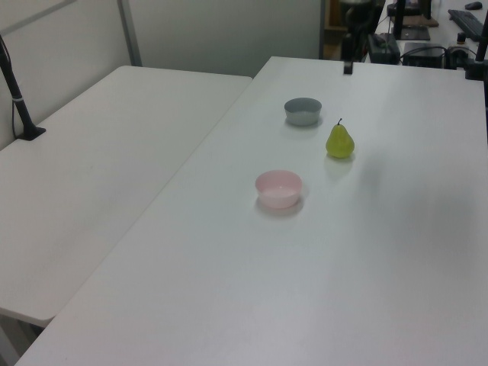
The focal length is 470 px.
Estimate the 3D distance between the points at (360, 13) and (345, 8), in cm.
3.6
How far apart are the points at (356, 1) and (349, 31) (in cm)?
6.6
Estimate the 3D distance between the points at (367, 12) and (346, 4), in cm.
5.0
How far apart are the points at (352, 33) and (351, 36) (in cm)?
3.0
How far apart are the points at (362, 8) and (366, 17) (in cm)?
2.5
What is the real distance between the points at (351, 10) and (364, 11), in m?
0.028
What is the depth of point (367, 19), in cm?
105.3
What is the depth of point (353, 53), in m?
1.086
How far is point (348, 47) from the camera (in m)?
1.060
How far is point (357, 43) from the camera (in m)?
1.084
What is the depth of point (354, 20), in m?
1.052
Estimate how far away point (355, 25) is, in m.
1.058
